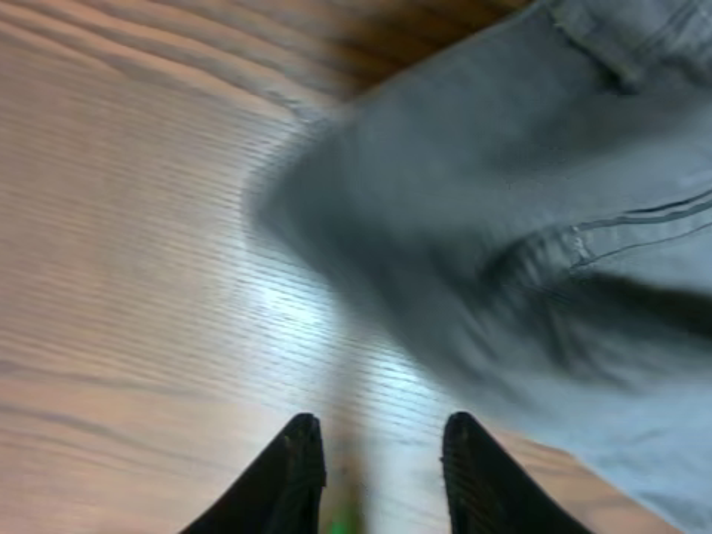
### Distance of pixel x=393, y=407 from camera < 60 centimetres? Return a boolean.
true

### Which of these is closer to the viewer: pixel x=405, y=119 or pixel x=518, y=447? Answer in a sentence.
Pixel x=405, y=119 is closer.

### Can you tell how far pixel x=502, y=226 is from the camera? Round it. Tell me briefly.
23 centimetres.

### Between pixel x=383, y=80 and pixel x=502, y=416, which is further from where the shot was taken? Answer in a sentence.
The more distant is pixel x=502, y=416.

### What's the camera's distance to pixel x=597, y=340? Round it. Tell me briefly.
25 centimetres.

